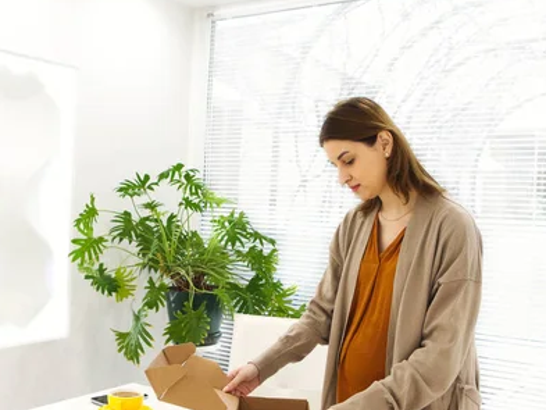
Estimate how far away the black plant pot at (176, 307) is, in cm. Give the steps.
Endpoints: (201, 291), (201, 347)
Real size: about 26.2 cm
Apparent size = 347 - 291 = 56 px
Focal length: about 680 px
Distance = focal length * real size / apparent size = 680 * 26.2 / 56 = 318.1 cm
